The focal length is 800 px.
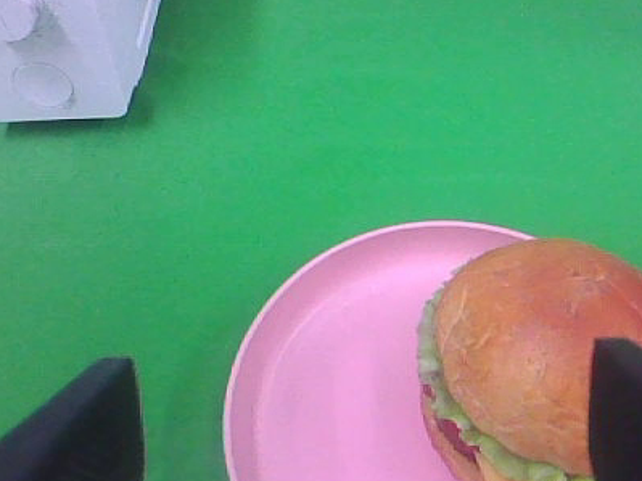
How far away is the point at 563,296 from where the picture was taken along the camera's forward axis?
31.7 cm

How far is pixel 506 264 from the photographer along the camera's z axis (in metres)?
0.337

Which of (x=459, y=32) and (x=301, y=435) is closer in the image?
(x=301, y=435)

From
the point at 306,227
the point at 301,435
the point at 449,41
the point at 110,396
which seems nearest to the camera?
the point at 110,396

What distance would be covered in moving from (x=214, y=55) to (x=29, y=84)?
137 millimetres

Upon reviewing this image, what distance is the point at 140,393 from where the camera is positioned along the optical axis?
1.370 feet

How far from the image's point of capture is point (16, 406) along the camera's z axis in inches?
16.46

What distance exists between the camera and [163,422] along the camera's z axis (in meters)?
0.407

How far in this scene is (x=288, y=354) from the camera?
418mm

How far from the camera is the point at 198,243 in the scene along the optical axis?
475 millimetres

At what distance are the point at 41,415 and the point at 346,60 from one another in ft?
1.643

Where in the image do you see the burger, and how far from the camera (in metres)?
(539, 367), 0.305 metres

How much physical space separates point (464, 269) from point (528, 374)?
0.062 meters

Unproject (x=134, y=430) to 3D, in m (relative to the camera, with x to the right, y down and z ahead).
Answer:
(-0.026, 0.027, 0.118)

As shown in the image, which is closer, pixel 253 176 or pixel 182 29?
pixel 253 176

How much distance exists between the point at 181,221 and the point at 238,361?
0.400ft

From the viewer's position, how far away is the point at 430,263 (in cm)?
44.3

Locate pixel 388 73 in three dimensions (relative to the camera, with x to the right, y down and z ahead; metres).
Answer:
(0.048, -0.119, 0.564)

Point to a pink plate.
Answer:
[322,431]
